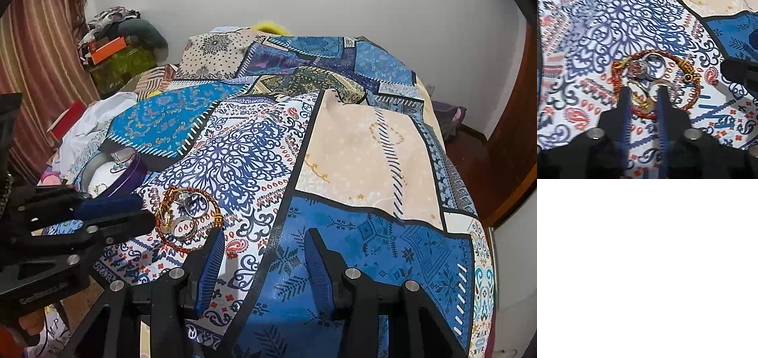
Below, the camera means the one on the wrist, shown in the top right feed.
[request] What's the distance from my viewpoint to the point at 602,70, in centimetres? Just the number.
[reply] 15.1
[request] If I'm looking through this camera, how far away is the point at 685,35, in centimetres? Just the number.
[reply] 18.1
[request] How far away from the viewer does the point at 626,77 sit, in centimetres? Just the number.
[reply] 15.4
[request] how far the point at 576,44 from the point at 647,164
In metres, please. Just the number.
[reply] 0.102
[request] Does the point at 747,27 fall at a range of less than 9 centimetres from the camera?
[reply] No
